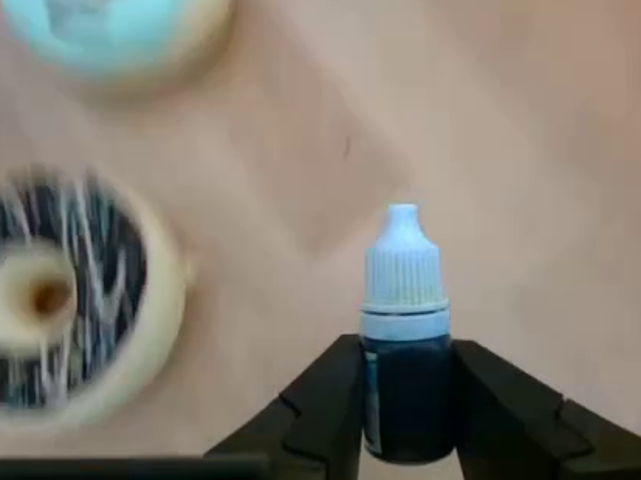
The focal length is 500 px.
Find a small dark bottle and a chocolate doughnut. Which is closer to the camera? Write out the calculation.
Small dark bottle: pixel (407, 373), depth: about 9.0 cm
Chocolate doughnut: pixel (27, 304), depth: about 15.6 cm
Depths: 9.0 < 15.6
Closer to the camera: small dark bottle
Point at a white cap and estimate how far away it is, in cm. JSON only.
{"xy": [401, 267], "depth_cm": 9.1}
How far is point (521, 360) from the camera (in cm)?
17.5
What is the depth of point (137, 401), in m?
0.174
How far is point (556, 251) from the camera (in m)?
0.183
